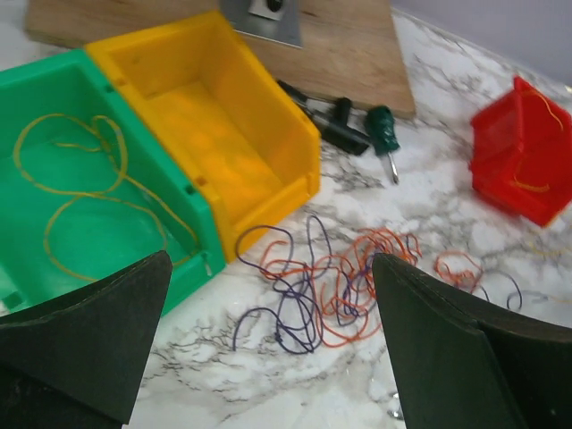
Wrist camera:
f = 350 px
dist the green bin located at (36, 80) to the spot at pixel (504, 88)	701 mm
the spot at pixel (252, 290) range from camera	312 mm
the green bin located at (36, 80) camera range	221 mm
